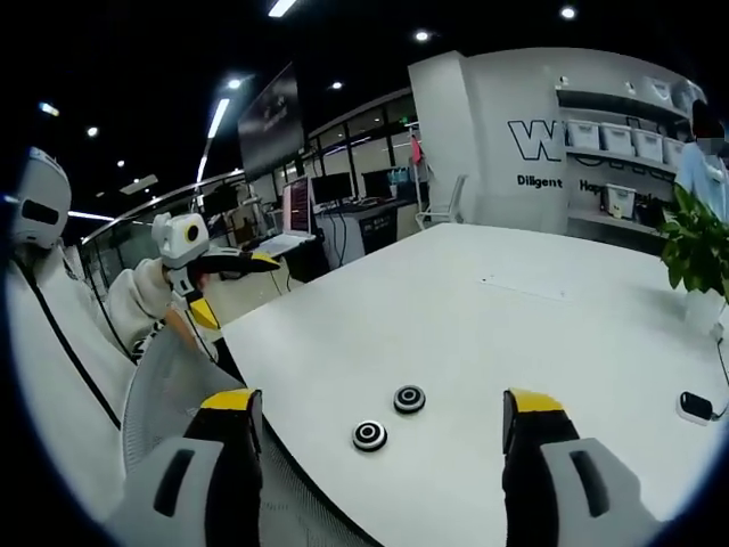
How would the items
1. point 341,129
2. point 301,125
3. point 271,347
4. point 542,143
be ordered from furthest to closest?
point 341,129, point 542,143, point 301,125, point 271,347

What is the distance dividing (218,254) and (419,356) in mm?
367

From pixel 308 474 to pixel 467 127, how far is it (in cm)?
275.5

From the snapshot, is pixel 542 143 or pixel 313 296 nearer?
pixel 313 296

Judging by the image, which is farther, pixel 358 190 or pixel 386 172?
pixel 358 190

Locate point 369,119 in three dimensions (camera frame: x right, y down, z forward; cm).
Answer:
(-9.4, -276.8, 348.1)

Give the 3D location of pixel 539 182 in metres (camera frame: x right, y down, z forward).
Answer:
(1.666, -0.991, 1.892)

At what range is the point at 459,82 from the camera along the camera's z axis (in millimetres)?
1779

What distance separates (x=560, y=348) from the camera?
32.3 centimetres

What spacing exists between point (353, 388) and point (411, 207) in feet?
8.30

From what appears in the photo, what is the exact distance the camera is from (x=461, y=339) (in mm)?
417

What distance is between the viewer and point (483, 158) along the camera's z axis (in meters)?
2.14

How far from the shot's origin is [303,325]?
0.55 m

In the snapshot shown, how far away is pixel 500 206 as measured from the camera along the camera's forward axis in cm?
116.9

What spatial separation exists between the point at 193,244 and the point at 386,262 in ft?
2.12

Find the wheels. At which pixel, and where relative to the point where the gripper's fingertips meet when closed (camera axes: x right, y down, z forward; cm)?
(370,435), offset (-0.9, 12.7, 12.5)

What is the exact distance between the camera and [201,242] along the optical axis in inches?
11.10

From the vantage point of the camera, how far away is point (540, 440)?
0.07 m
